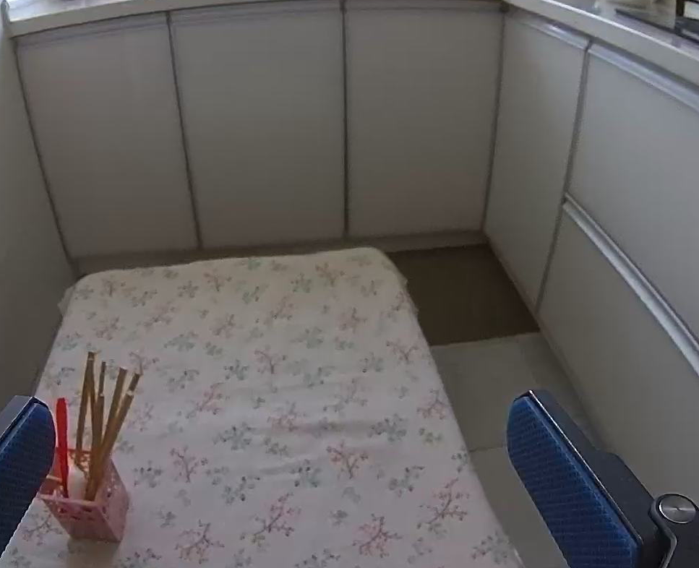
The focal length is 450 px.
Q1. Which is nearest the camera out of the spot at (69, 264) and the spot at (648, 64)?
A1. Should be the spot at (648, 64).

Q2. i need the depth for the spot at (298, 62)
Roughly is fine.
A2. 1.1 m or so.

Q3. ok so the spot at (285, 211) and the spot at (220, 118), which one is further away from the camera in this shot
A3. The spot at (285, 211) sits farther back.

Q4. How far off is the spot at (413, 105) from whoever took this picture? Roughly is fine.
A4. Roughly 1.2 m.

